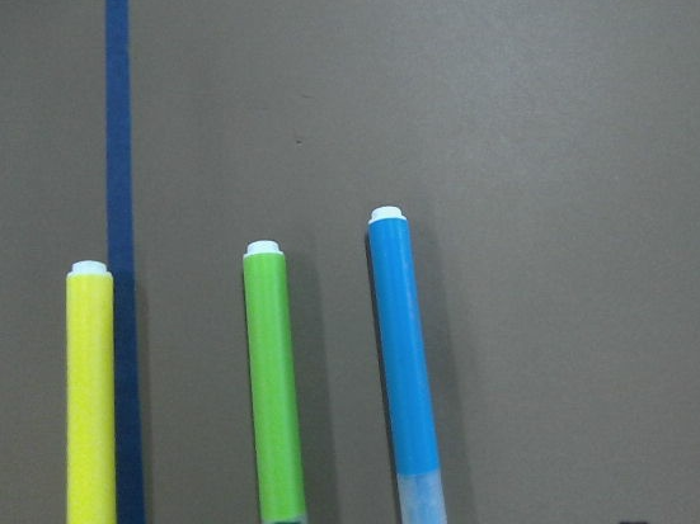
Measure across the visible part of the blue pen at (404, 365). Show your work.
Actual size ~ 1.5 cm
Endpoints: (384, 368), (424, 363)
Apparent size = sqrt((424 - 384)**2 + (368 - 363)**2) = 40 px
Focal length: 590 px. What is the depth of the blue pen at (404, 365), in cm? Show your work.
Distance from the camera = focal length * actual size / apparent size = 590 * 1.5 / 40 = 22.1 cm
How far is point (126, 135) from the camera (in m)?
0.243
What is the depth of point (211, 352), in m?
0.222
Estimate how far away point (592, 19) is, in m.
0.267
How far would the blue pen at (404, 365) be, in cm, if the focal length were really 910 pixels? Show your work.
Distance from the camera = focal length * actual size / apparent size = 910 * 1.5 / 40 = 34.1 cm
